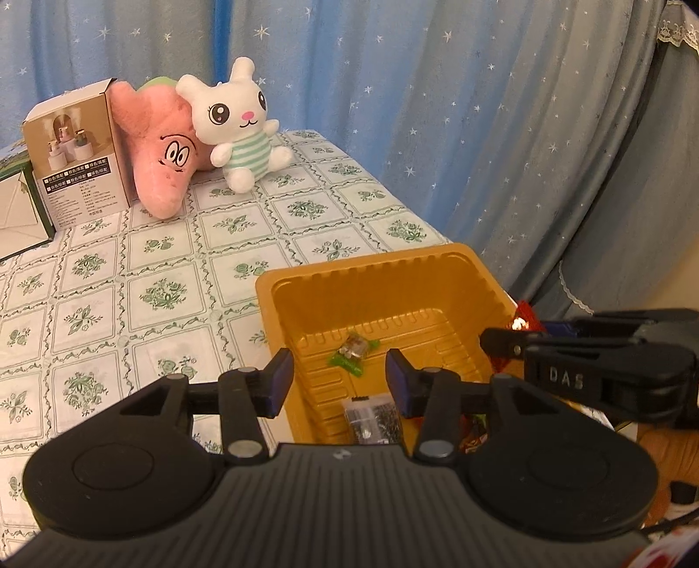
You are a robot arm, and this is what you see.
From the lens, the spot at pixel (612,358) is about 9.8cm away.
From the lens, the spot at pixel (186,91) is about 35.6cm away.
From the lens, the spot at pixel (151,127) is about 36.5cm away.
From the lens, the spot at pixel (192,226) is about 38.9cm away.
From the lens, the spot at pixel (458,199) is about 100.6cm away.
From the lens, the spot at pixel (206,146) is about 43.3cm away.
